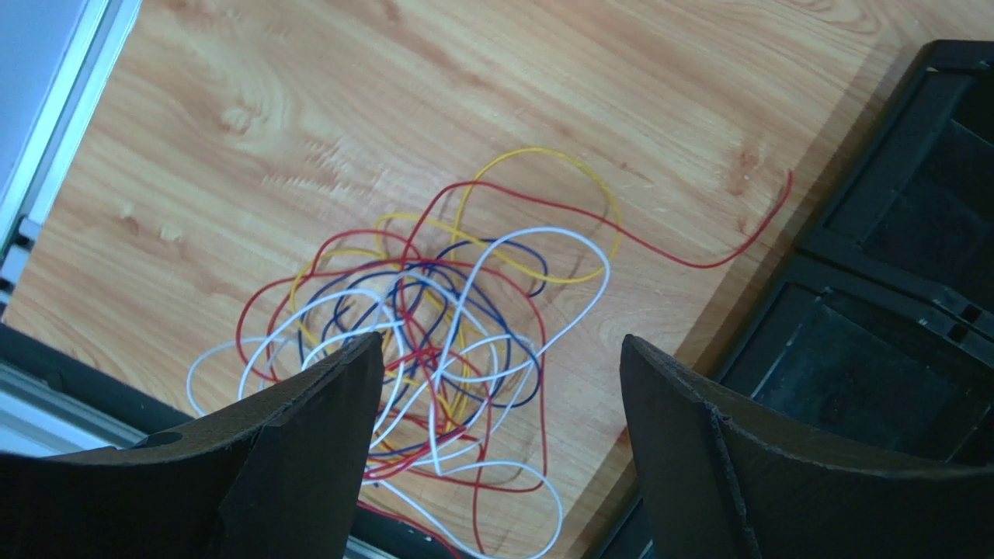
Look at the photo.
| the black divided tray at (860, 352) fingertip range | 25.6 centimeters |
